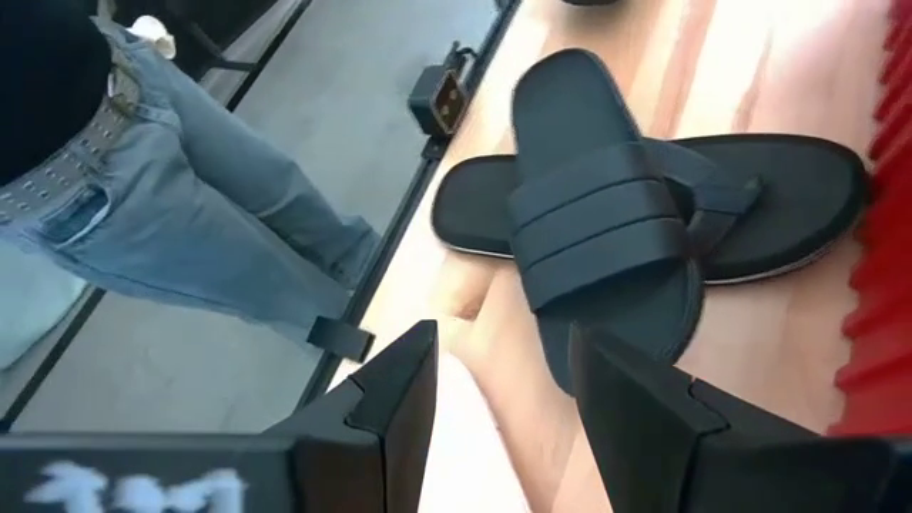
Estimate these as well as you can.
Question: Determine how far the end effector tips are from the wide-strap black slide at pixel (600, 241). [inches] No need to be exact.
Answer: 6 inches.

